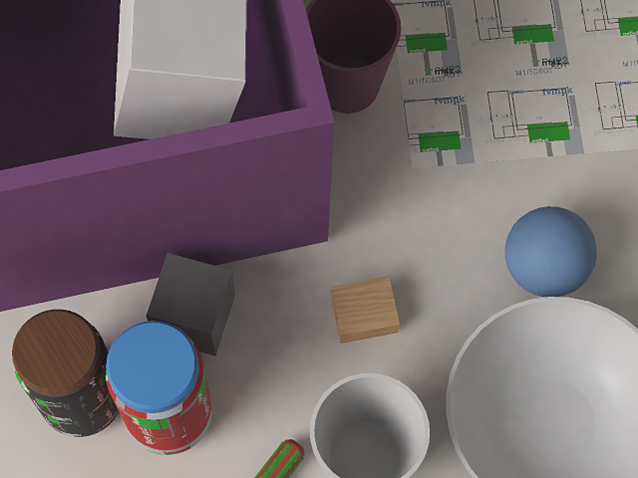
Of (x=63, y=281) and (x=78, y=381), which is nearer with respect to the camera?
(x=78, y=381)

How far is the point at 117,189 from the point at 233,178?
7.8 centimetres

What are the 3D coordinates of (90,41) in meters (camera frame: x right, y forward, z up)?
(-0.180, 1.199, 0.156)

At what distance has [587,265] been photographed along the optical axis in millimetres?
1090

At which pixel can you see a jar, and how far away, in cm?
(159,386), 96.7 cm

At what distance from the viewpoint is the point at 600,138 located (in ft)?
3.869

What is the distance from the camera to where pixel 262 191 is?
102.2cm

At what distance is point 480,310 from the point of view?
1.131 meters

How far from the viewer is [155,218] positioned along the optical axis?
3.355ft

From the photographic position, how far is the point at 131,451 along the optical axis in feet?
3.583

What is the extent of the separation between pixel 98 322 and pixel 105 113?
16.8 cm

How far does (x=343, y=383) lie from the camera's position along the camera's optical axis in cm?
102.3

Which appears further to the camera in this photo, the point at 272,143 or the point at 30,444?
the point at 30,444

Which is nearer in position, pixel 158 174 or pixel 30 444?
pixel 158 174

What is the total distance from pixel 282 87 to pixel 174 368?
0.775 feet

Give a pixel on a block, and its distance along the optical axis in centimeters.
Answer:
[364,309], 110.8 centimeters

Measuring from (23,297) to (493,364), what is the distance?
1.134ft

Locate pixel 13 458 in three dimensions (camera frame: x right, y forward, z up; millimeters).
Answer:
(-219, 1089, -157)

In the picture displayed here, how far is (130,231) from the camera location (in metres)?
1.034
